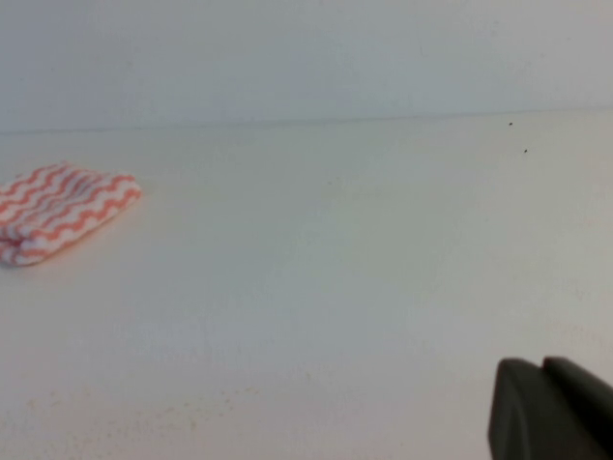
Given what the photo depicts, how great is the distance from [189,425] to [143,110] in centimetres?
38.6

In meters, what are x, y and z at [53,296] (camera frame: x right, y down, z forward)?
(-0.163, 0.043, 0.376)

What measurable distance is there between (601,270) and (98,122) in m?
0.471

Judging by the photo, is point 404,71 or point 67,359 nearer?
point 67,359

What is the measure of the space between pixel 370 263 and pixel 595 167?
23.0 centimetres

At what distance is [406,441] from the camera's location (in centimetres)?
26.8

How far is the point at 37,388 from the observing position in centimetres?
30.7

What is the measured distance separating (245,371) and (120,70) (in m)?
0.368

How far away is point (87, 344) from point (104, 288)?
5.1 centimetres

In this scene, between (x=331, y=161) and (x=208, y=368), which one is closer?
(x=208, y=368)

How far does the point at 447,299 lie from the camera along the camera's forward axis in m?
0.359

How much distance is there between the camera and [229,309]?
363 millimetres

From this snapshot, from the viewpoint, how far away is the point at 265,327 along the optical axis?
0.349m

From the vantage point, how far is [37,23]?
0.536m

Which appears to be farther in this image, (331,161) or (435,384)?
(331,161)

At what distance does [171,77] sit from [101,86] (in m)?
0.070

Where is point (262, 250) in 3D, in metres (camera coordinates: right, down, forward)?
(-0.031, 0.015, 0.415)

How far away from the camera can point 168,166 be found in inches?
20.47

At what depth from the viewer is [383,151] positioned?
0.534m

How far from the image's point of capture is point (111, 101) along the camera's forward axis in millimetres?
580

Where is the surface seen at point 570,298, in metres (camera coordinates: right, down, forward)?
(0.157, 0.041, 0.353)
